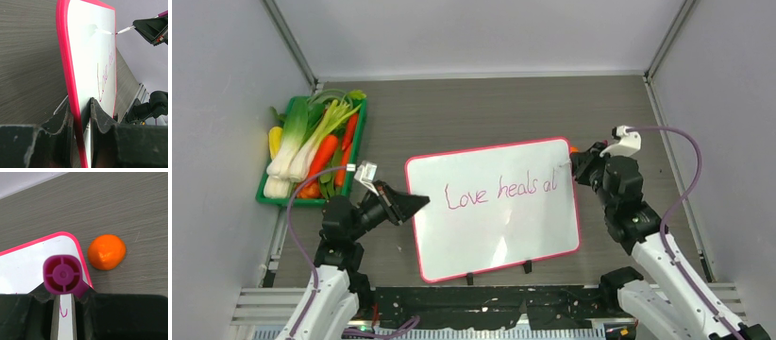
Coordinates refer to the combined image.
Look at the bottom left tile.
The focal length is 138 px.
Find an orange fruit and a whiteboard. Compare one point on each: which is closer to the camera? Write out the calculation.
Orange fruit: pixel (107, 251), depth ≈ 27.8 cm
Whiteboard: pixel (19, 273), depth ≈ 21.5 cm
Depths: 21.5 < 27.8
Closer to the camera: whiteboard
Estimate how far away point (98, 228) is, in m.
0.37
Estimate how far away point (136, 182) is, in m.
0.38
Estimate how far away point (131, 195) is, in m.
0.37
